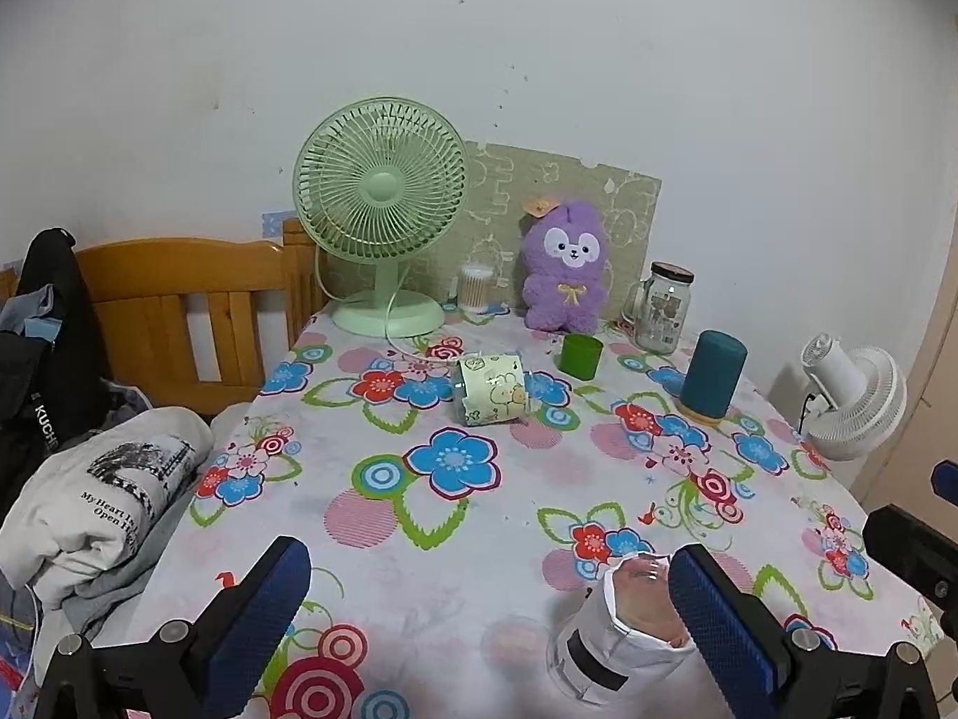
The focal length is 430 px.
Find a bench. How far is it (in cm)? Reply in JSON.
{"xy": [187, 259], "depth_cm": 59.7}
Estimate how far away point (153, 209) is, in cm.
55.6
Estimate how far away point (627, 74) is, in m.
0.53
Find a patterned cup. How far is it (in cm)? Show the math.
Location: (492, 390)
Endpoints: (453, 392), (526, 385)
Apparent span = sqrt((526 - 453)^2 + (392 - 385)^2) = 73 px
Actual span ≈ 6.9 cm
Depth = focal length * actual span / apparent span = 430 * 6.9 / 73 = 40.6 cm
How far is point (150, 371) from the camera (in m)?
0.70
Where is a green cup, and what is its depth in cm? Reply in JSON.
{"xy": [582, 357], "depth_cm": 52.8}
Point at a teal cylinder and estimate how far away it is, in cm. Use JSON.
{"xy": [712, 380], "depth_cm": 46.7}
